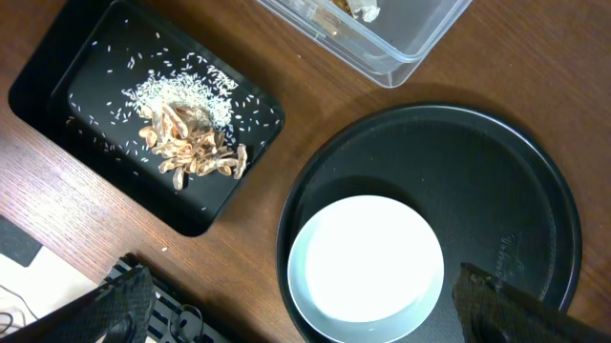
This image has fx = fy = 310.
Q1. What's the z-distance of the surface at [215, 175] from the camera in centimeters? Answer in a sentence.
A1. The camera is 38.5cm from the surface at [215, 175].

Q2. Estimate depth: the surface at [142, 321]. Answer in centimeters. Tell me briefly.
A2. Looks like 8.8cm.

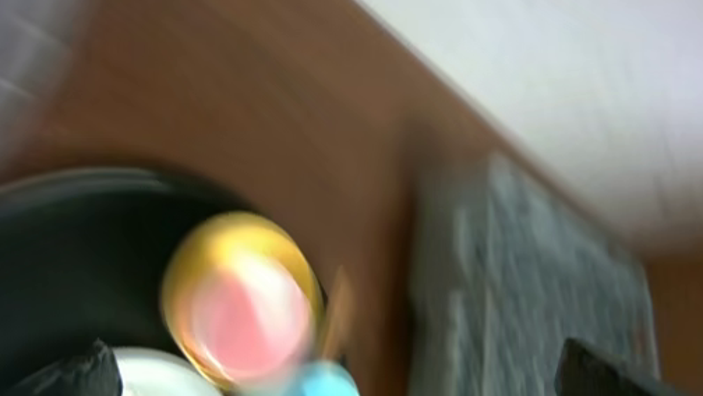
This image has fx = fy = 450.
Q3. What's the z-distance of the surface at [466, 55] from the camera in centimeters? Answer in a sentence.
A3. The camera is 62.4cm from the surface at [466, 55].

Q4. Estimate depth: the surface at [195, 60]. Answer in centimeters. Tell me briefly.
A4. Looks like 40.6cm.

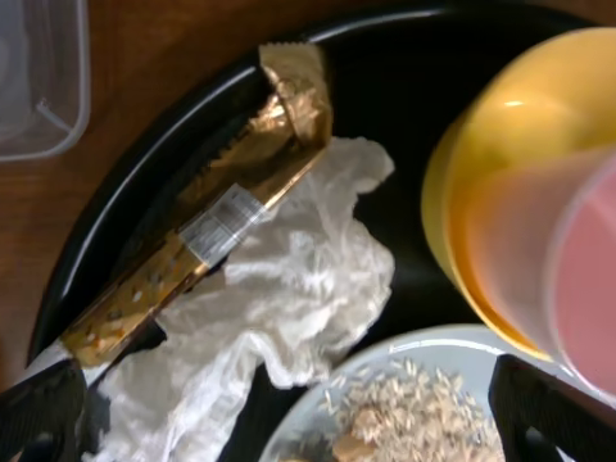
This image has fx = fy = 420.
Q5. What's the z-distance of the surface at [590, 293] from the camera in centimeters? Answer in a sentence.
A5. The camera is 11.4cm from the surface at [590, 293].

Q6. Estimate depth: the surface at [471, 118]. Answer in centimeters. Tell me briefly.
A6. Looks like 13.9cm.

